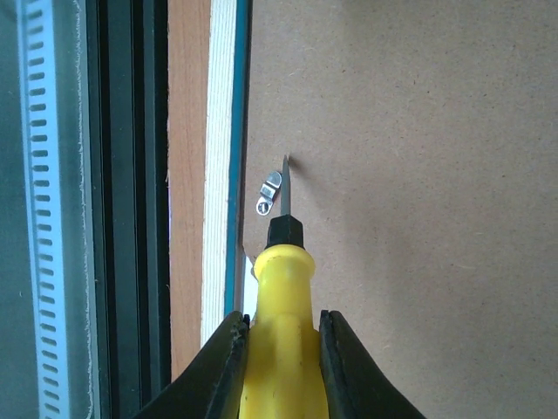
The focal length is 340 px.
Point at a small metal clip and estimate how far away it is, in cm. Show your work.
Pixel: (272, 185)
Edge pixels: (258, 214), (277, 172)
Size in the image = √((277 − 258)² + (214 − 172)²) = 46 px
True size ≈ 2.5 cm
Depth = focal length × true size ÷ size in the image = 340 × 2.5 ÷ 46 = 18.5 cm
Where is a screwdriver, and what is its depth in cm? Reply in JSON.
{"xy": [283, 381], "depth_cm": 7.6}
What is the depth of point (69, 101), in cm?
23.2
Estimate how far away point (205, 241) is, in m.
0.196
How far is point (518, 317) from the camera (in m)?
0.140
